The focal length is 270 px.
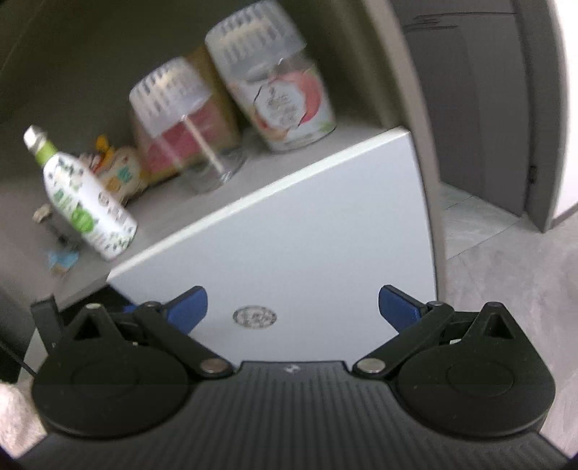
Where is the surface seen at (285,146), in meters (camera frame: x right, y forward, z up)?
(-0.007, 0.290, 0.089)

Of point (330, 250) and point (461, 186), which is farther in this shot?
point (461, 186)

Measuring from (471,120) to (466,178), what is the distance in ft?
1.185

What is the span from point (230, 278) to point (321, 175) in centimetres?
19.4

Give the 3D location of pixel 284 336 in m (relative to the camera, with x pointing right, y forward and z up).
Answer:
(-0.015, 0.472, -0.203)

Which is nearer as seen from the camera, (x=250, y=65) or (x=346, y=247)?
(x=250, y=65)

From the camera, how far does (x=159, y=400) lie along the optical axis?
0.140 feet

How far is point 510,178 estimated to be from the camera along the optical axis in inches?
36.67

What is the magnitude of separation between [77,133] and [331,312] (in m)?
0.682

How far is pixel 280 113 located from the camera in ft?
0.848

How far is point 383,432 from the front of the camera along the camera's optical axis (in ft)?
0.122

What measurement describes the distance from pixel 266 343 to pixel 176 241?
28.8 cm

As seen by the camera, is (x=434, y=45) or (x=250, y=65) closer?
(x=250, y=65)

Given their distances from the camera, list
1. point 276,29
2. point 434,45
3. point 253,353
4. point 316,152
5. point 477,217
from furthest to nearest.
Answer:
1. point 477,217
2. point 434,45
3. point 253,353
4. point 316,152
5. point 276,29

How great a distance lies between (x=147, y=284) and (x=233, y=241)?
0.523 ft

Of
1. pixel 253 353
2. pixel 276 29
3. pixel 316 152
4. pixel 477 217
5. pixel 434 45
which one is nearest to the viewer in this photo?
pixel 276 29

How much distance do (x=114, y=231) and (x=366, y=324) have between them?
0.451m

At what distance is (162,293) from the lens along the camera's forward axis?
363 mm

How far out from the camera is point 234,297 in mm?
388

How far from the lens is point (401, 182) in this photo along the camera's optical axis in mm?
270

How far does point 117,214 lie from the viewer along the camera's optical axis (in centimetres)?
33.4

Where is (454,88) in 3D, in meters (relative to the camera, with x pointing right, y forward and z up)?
(0.706, 0.901, 0.601)

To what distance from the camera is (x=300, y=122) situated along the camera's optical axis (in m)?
0.265
